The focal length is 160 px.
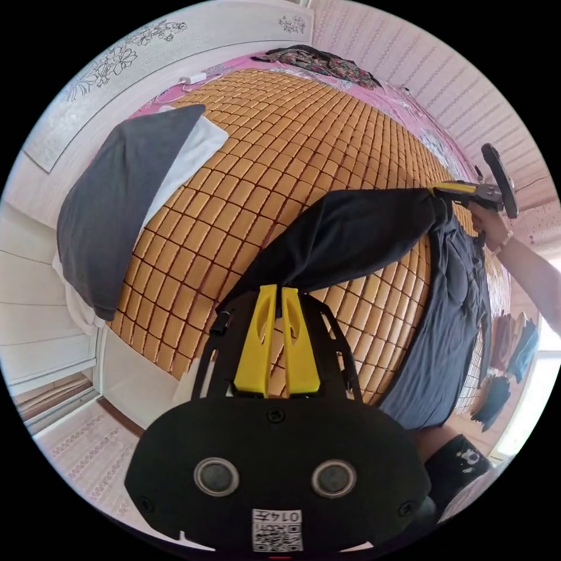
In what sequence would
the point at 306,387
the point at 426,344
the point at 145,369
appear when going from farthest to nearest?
the point at 426,344, the point at 145,369, the point at 306,387

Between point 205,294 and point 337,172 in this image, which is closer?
point 205,294

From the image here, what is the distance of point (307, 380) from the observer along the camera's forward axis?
0.203 feet

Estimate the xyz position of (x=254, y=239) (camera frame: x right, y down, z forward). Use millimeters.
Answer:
(-37, -60, 204)

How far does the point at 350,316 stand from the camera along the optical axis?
0.216 metres

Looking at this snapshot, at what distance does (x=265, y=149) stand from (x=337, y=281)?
0.812 ft

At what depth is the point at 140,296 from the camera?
0.177 metres

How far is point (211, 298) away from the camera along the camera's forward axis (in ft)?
0.628

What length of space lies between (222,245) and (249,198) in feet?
0.248

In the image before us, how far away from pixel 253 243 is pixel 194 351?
159 mm

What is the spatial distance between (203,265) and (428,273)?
0.389m

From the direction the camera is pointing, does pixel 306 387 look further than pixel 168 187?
No

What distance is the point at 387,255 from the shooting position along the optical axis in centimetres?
22.2

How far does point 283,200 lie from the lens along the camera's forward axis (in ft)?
0.701

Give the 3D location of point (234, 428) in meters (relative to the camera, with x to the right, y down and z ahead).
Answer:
(-0.016, 0.046, 0.040)

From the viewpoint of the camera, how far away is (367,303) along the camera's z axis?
0.221m

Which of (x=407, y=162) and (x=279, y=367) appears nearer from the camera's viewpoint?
(x=279, y=367)

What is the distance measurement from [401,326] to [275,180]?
30.8 centimetres

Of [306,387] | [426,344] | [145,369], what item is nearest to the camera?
[306,387]

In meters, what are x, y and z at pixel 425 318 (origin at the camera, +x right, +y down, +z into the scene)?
(0.261, 0.060, 0.231)

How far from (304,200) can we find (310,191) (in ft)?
0.068

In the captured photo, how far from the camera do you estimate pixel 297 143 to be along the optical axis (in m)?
0.231

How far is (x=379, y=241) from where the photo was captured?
22.4 centimetres
